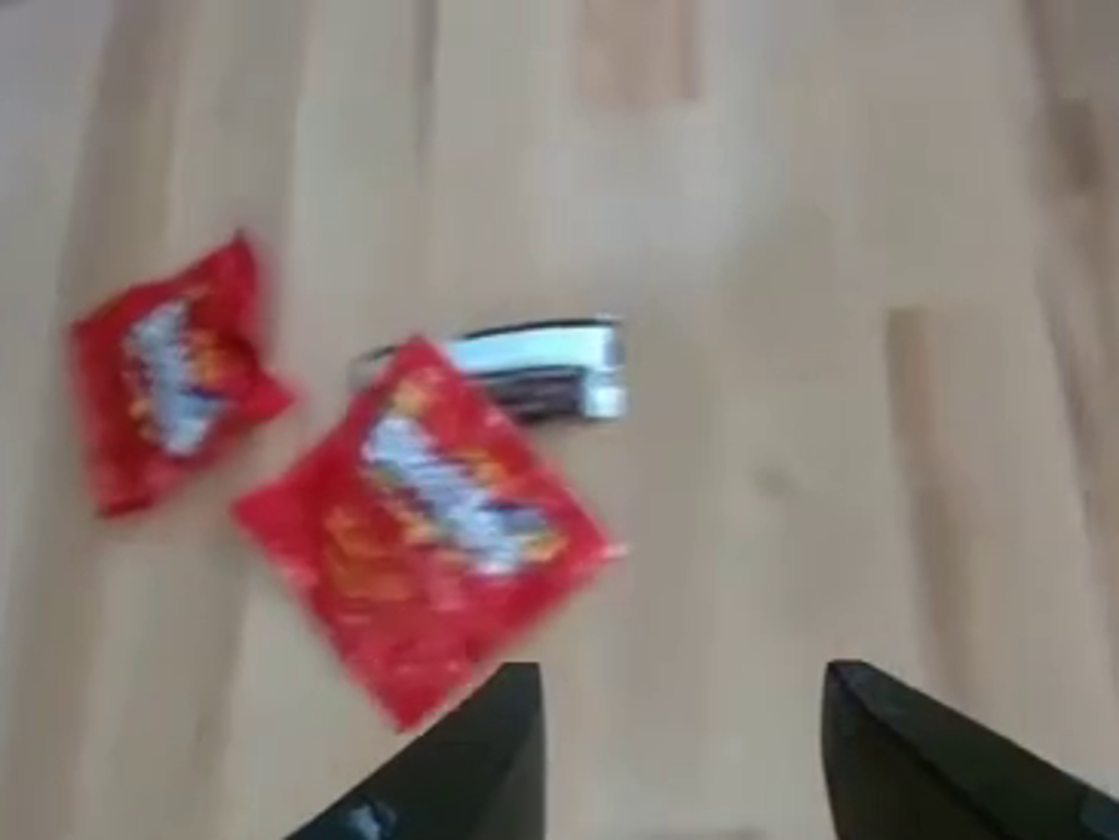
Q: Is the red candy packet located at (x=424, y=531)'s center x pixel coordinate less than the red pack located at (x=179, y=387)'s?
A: no
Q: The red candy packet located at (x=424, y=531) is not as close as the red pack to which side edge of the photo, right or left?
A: left
